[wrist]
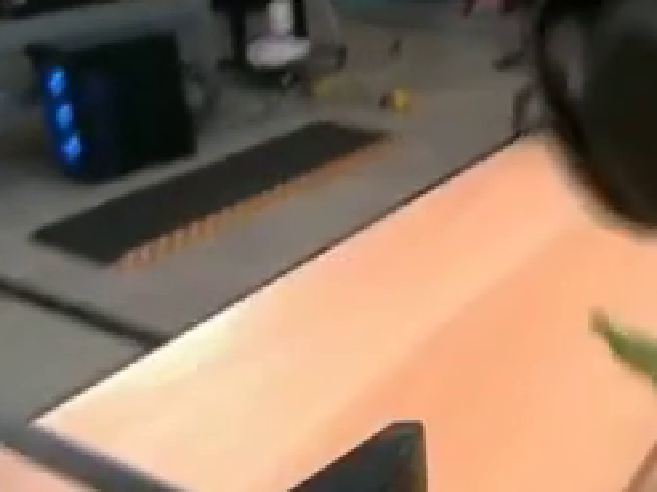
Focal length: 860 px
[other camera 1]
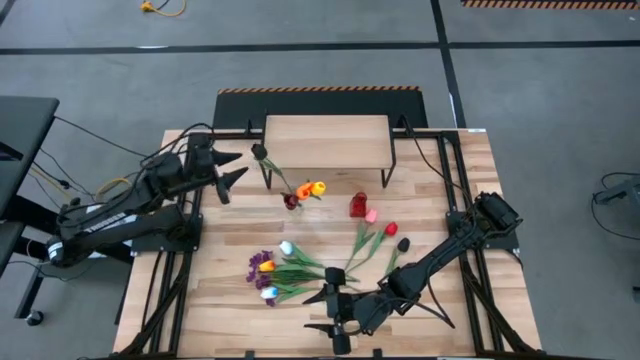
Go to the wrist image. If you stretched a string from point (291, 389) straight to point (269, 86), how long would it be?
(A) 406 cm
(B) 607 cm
A
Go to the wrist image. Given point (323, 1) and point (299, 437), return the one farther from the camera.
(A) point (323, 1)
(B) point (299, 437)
A
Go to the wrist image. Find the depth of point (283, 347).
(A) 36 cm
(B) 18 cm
A
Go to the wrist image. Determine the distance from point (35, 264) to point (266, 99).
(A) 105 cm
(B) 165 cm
B
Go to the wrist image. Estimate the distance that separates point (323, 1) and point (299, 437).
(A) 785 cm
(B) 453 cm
B
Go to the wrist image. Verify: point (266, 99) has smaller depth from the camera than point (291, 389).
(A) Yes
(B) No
B
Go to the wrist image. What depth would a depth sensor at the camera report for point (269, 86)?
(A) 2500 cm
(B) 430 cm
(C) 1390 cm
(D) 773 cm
B
